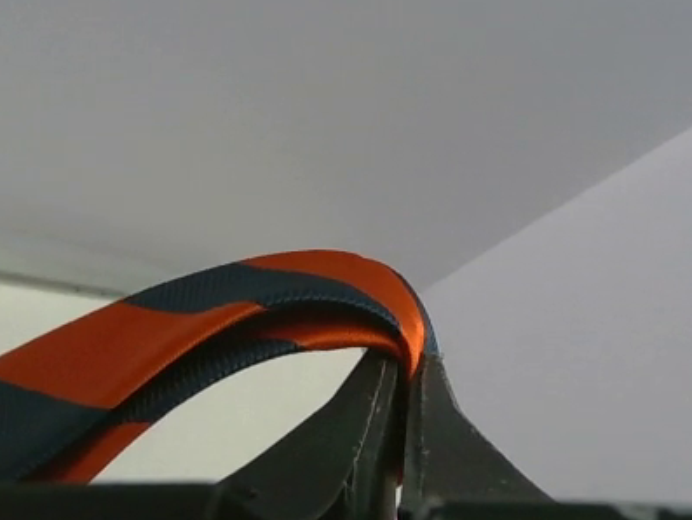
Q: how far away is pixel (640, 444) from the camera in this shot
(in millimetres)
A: approx. 673mm
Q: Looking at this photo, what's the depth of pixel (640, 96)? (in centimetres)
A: approx. 64.0cm
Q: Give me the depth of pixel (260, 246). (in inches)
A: approx. 28.2in
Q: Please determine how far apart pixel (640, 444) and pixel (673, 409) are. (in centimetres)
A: approx. 5.0cm
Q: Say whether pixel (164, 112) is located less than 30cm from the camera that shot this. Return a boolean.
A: false
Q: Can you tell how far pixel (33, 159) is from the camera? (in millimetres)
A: approx. 539mm
